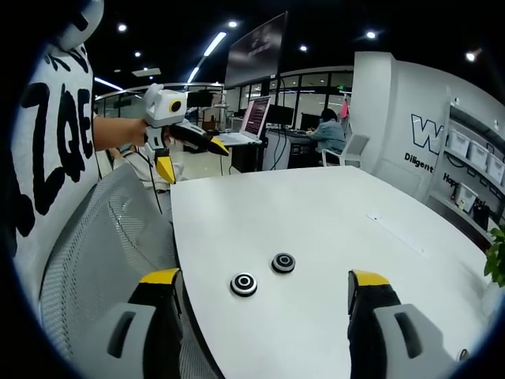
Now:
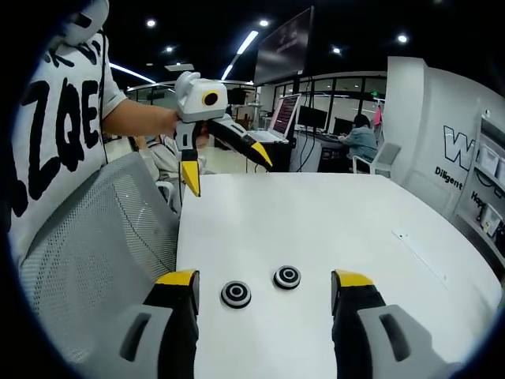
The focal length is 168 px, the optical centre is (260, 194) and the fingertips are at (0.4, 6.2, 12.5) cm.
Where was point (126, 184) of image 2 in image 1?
[123, 198]
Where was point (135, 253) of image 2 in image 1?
[133, 265]
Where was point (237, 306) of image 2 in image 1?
[246, 294]
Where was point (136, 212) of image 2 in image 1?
[133, 225]
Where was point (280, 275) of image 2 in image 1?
[277, 261]
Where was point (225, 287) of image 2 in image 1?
[233, 279]
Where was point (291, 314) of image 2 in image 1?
[294, 294]
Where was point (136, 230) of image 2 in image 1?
[134, 244]
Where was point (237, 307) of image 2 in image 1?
[246, 295]
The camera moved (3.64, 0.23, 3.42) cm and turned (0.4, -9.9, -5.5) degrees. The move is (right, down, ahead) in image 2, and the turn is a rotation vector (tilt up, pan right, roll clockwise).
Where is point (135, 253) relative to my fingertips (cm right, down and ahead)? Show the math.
Same point in image 1: (133, 265)
Lens distortion: too large to triangulate
Depth: about 20.8 cm
Right of the camera: about -20.8 cm
Down from the camera: about 9.9 cm
From the fingertips = (right, down, depth) - fingertips = (-20.8, 9.9, 20.8) - (0.4, 6.2, 12.5) = (-21.2, 3.7, 8.3) cm
If I closed now, would that point be between the fingertips? no
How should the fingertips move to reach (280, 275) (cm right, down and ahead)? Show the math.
Same point in image 1: (277, 261)
Lens distortion: small
Corrected for the turn = (277, 261) rotated by (-0.4, 9.9, 5.5) degrees = (300, 267)
Parallax in x = 300 - 280 = 20 px
Pixels from centre = 300 - 260 = 40 px
Depth = (focal length * move right - pixels from centre * move ahead) / parallax = (168 * 3.64 - 40 * 3.42) / 20 = (611.52 - 136.8) / 20 = 474.72 / 20 = 23.7 cm
Right of the camera: about 3.1 cm
Down from the camera: about 12.5 cm
From the fingertips = (right, down, depth) - fingertips = (3.1, 12.5, 23.7) - (0.4, 6.2, 12.5) = (2.7, 6.3, 11.2) cm
If I closed now, would that point be between the fingertips? no
